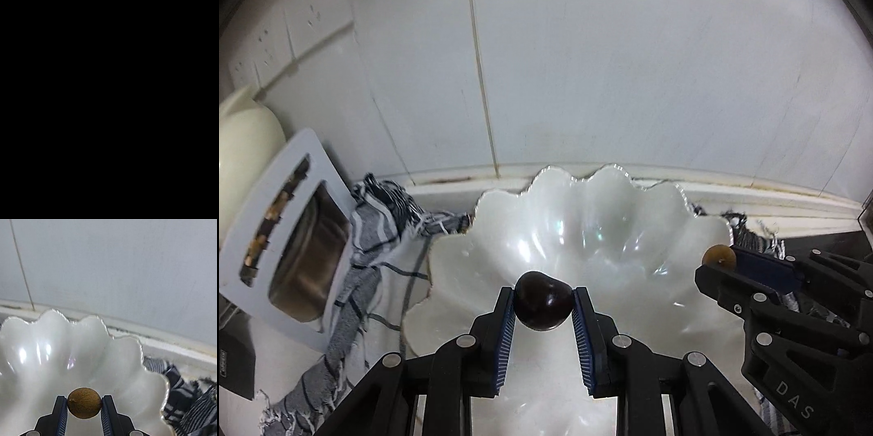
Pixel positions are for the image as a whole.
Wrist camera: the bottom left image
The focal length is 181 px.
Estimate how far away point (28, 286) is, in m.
0.262
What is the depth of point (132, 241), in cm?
15.8
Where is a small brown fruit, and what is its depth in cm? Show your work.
Pixel: (83, 403)
Endpoints: (84, 387), (84, 419)
Apparent span = 419 - 387 = 32 px
Physical span ≈ 2.1 cm
Distance = focal length · physical span / apparent span = 181 · 2.1 / 32 = 11.9 cm
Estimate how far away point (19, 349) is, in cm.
25.2
